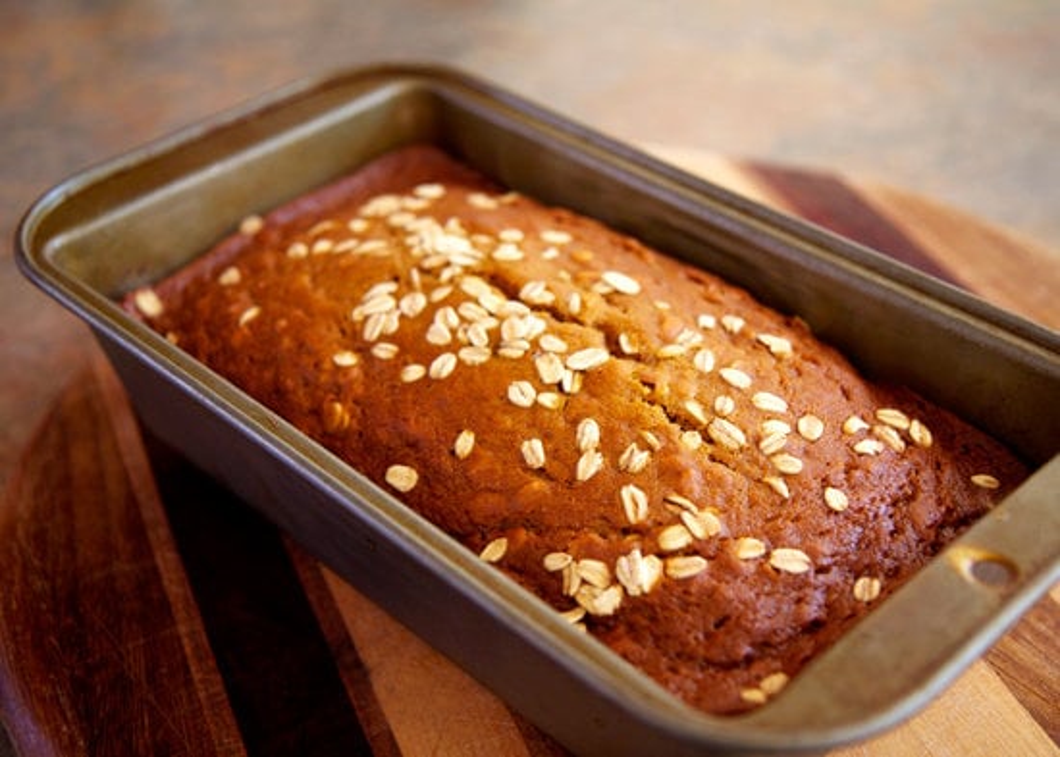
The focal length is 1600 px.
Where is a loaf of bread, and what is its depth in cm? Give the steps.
Pixel: (588, 417)
Edge pixels: (218, 247), (920, 563)
Apparent size = sqrt((920 - 218)^2 + (563 - 247)^2) = 770 px
Actual size ≈ 17.0 cm
Distance from the camera = focal length * actual size / apparent size = 1600 * 17.0 / 770 = 35.3 cm
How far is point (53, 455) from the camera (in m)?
0.400
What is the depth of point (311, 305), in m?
0.384
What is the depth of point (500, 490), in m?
0.341
